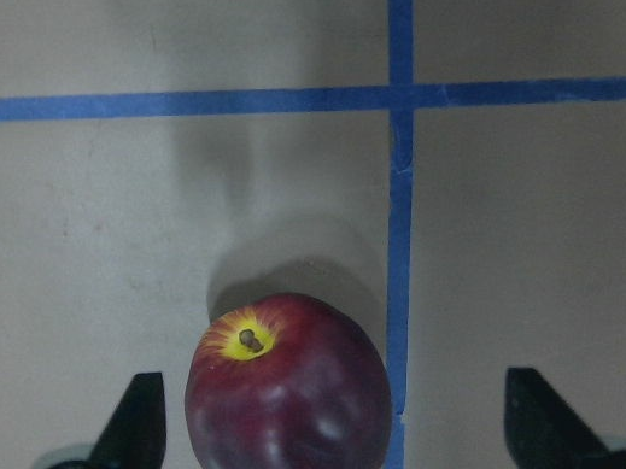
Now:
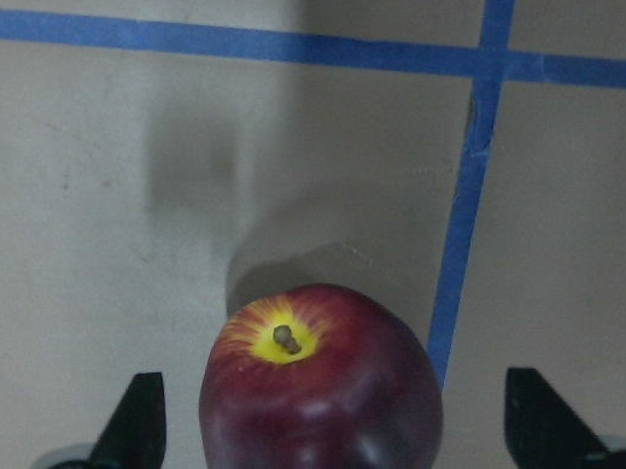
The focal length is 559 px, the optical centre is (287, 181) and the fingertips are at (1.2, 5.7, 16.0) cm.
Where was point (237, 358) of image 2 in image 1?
[210, 360]
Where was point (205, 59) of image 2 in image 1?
[167, 119]
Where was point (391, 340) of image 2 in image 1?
[334, 332]
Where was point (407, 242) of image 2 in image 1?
[355, 252]
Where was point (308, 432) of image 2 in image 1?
[267, 414]
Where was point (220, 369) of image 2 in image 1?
[197, 370]
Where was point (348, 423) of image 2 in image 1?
[301, 404]
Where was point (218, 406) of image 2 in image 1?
[197, 400]
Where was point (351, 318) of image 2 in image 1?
[301, 318]
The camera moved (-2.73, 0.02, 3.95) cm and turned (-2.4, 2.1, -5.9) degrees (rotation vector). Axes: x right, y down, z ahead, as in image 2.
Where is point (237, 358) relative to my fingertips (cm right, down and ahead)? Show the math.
Same point in image 1: (210, 360)
Lens distortion: small
With the camera's turn undone = (210, 360) rotated by (2.4, -2.1, 5.9) degrees = (173, 326)
Parallax in x = 173 - 237 = -64 px
Pixels from centre = 173 - 287 = -114 px
Depth = (focal length × move right - pixels from centre × move ahead) / parallax = (559 × (-2.73) - (-114) × 3.95) / (-64) = (-1526.07 - (-450.3)) / (-64) = -1075.77 / (-64) = 16.8 cm
Right of the camera = (x - centre x) × depth / focal length = (237 - 287) × 16.8 / 559 = -1.5 cm
Down from the camera = (y - centre y) × depth / focal length = (358 - 181) × 16.8 / 559 = 5.3 cm
From the fingertips = (right, down, depth) - fingertips = (-1.5, 5.3, 16.8) - (1.2, 5.7, 16.0) = (-2.7, -0.4, 0.8) cm
Between the fingers? maybe
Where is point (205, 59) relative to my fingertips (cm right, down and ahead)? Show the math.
Same point in image 1: (167, 119)
Lens distortion: small
With the camera's turn undone = (167, 119) rotated by (2.4, -2.1, 5.9) degrees = (153, 81)
Parallax in x = 153 - 205 = -52 px
Pixels from centre = 153 - 287 = -134 px
Depth = (focal length × move right - pixels from centre × move ahead) / parallax = (559 × (-2.73) - (-134) × 3.95) / (-52) = (-1526.07 - (-529.3)) / (-52) = -996.77 / (-52) = 19.2 cm
Right of the camera = (x - centre x) × depth / focal length = (205 - 287) × 19.2 / 559 = -2.8 cm
Down from the camera = (y - centre y) × depth / focal length = (59 - 181) × 19.2 / 559 = -4.2 cm
From the fingertips = (right, down, depth) - fingertips = (-2.8, -4.2, 19.2) - (1.2, 5.7, 16.0) = (-4.0, -9.9, 3.2) cm
Between the fingers? no
